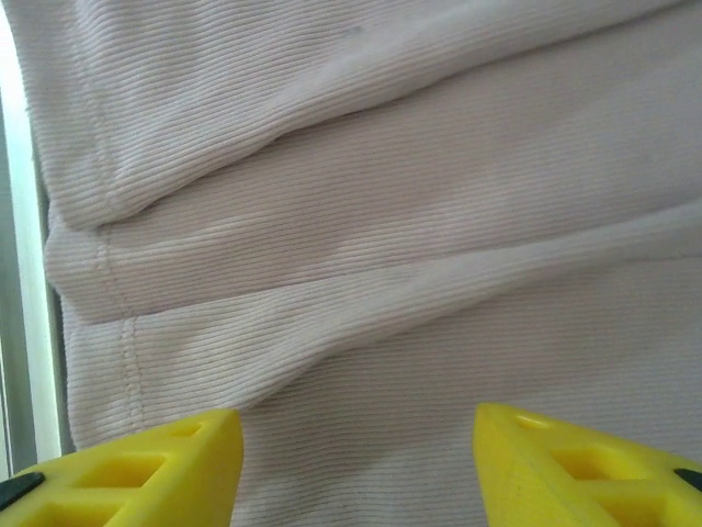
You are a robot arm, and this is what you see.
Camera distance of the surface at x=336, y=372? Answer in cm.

12.6 cm

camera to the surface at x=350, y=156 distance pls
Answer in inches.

4.9 in

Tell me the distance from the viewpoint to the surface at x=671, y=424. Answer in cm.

12.0 cm

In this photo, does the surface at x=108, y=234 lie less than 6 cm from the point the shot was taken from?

Nope

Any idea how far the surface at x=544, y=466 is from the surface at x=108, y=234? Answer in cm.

13.0 cm

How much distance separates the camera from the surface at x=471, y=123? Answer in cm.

12.2 cm

